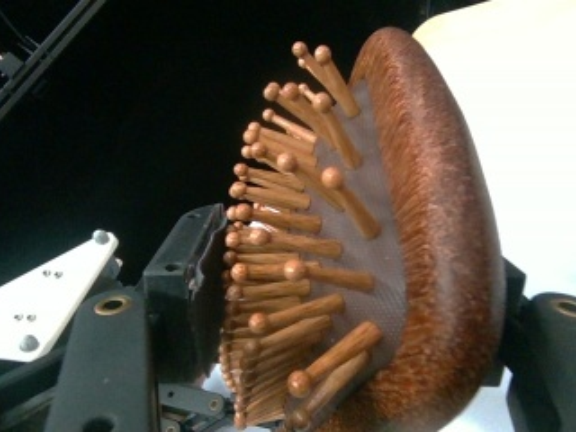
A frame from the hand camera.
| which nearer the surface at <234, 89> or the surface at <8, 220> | The surface at <8, 220>. |
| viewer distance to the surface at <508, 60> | 36 cm. |
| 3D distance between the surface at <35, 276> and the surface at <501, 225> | 27 cm. |
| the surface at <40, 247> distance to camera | 99 cm. |
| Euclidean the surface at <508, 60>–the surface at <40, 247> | 107 cm. |
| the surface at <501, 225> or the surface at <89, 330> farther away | The surface at <501, 225>. |
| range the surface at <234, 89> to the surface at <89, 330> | 115 cm. |
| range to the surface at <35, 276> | 17 cm. |
